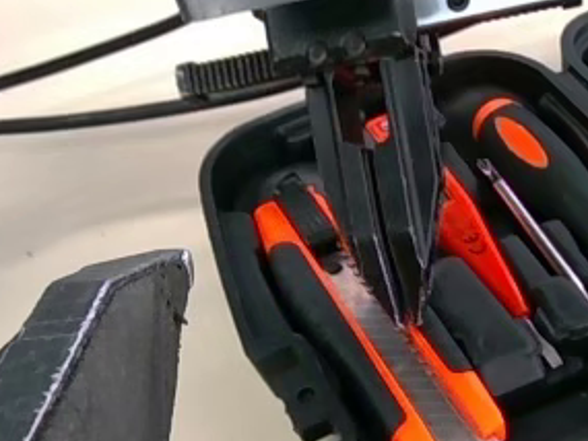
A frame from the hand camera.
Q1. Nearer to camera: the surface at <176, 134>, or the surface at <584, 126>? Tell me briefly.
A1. The surface at <584, 126>.

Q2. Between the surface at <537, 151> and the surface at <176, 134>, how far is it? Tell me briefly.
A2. I get 153 mm.

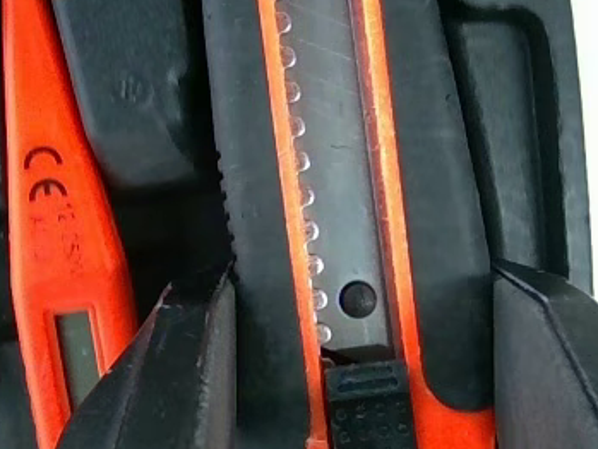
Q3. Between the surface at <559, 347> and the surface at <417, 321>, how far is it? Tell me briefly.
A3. I get 24 mm.

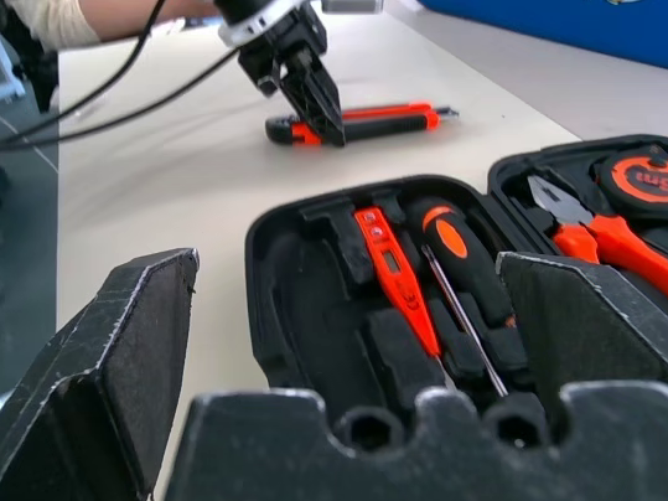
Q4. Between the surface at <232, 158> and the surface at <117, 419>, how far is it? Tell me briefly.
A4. I get 341 mm.

